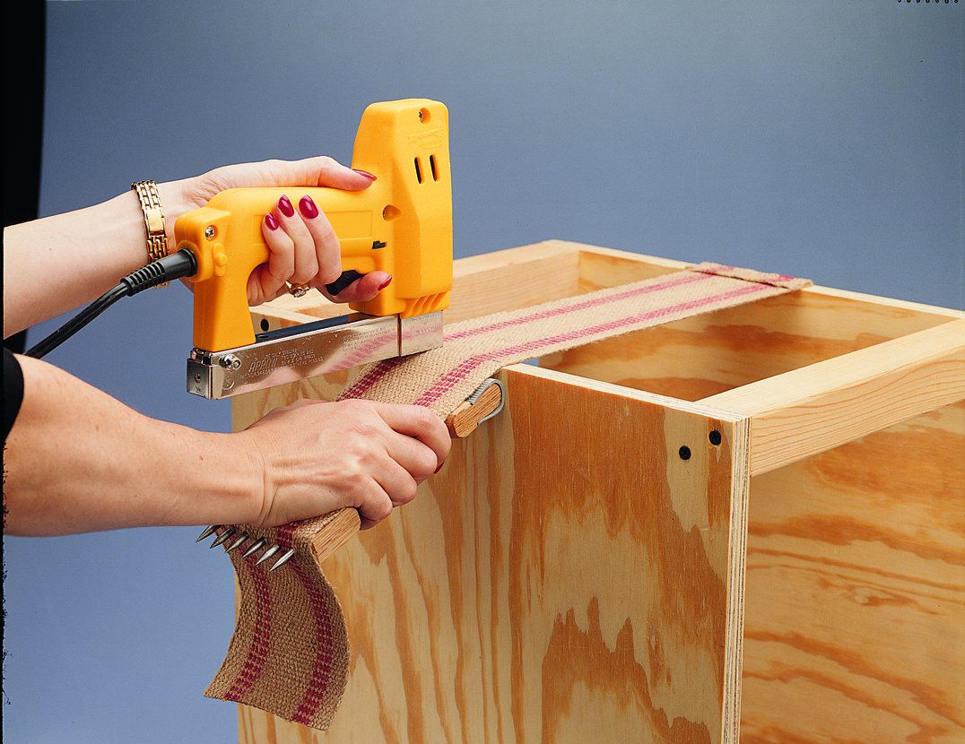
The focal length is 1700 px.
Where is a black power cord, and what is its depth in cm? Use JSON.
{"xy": [118, 291], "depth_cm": 111.5}
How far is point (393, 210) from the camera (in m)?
1.228
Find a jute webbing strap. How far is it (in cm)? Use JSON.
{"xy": [437, 379], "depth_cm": 123.9}
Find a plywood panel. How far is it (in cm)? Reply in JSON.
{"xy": [552, 583], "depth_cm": 124.4}
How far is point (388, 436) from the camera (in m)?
1.155
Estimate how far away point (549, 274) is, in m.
1.700
